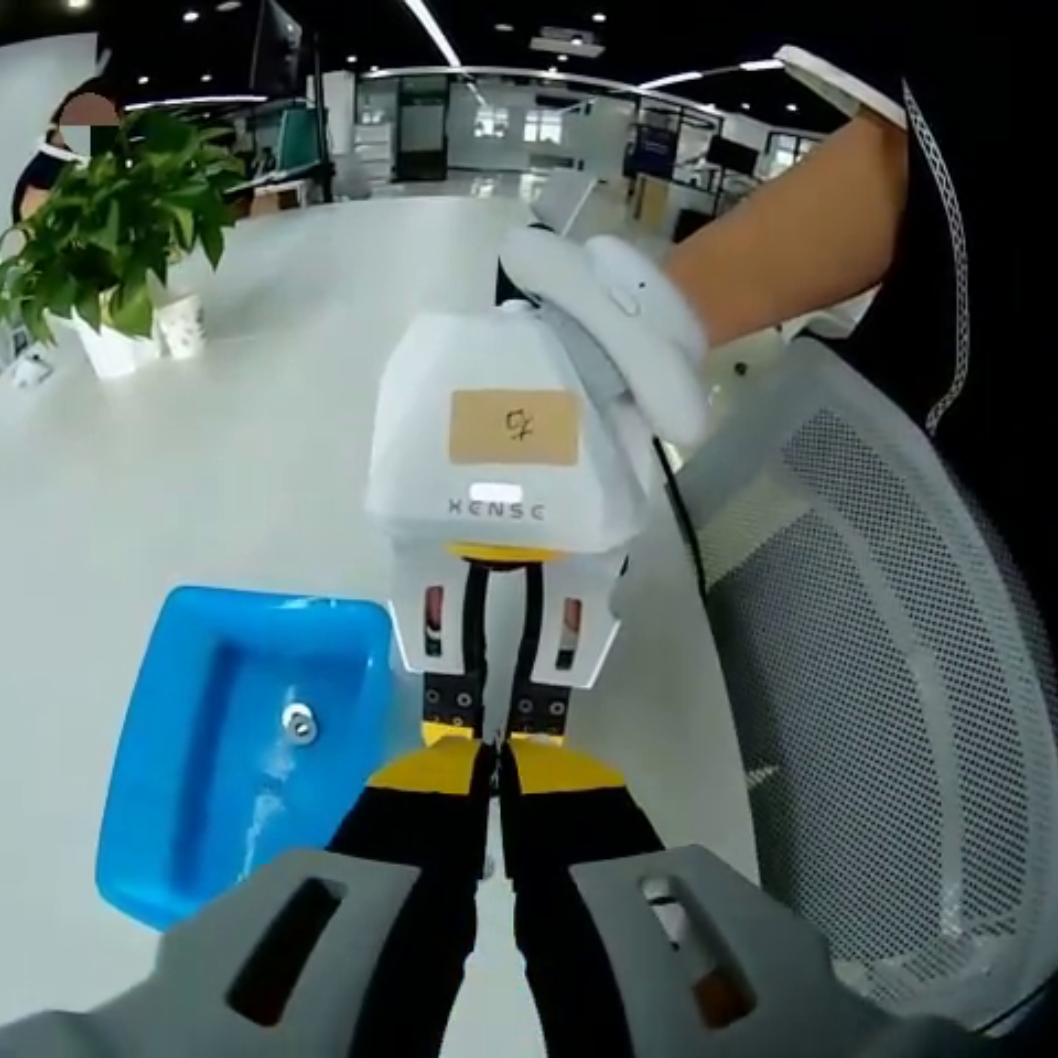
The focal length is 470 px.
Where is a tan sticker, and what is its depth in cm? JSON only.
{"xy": [499, 424], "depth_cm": 9.0}
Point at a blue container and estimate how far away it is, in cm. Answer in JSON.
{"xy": [214, 792], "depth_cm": 17.7}
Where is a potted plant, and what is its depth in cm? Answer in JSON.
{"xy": [170, 214], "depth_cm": 32.6}
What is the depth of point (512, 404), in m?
0.090
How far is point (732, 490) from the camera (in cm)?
31.6
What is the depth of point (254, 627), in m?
0.214
